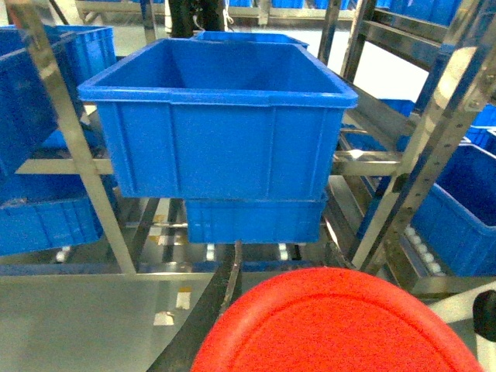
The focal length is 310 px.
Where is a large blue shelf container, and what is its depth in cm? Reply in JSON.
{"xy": [197, 129], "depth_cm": 41.7}
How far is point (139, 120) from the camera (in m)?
0.408
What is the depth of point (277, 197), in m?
0.491
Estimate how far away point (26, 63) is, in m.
0.548
